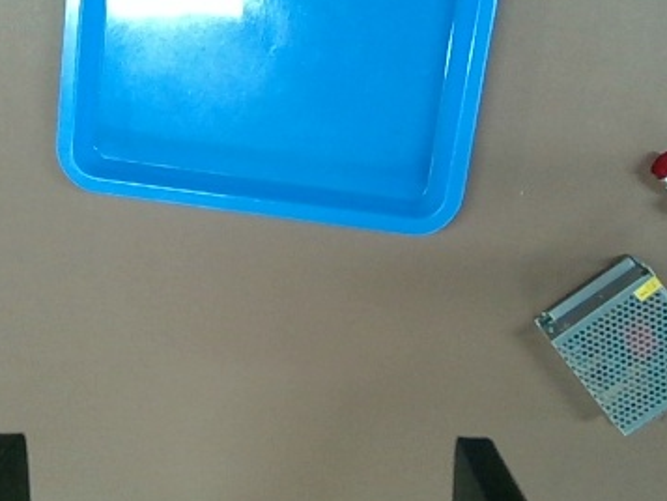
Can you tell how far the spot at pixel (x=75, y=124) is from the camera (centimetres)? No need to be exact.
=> 58 centimetres
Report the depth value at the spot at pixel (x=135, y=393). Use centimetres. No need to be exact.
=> 66 centimetres
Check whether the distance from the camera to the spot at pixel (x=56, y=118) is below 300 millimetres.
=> No
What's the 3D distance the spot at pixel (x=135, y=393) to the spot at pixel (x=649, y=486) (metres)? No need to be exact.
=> 0.48 metres
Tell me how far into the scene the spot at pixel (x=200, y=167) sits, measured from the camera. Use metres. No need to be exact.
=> 0.61 metres
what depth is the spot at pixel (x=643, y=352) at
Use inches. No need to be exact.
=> 24 inches
